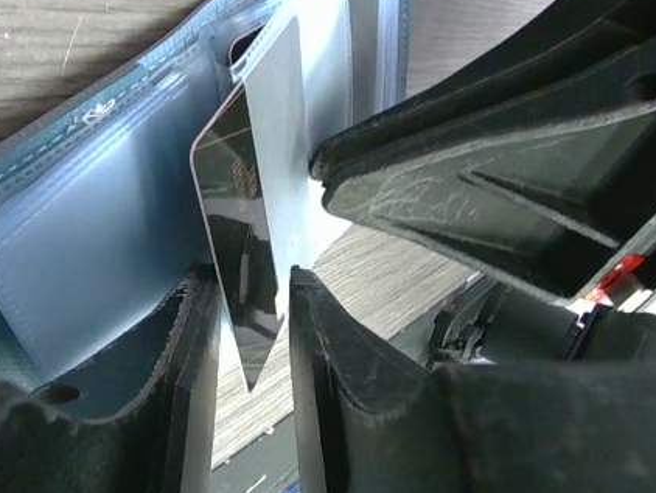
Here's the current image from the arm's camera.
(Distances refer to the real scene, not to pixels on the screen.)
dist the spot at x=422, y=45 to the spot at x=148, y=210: 5.2 inches
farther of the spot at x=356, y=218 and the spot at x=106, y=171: the spot at x=356, y=218
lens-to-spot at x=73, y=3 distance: 3.9 inches
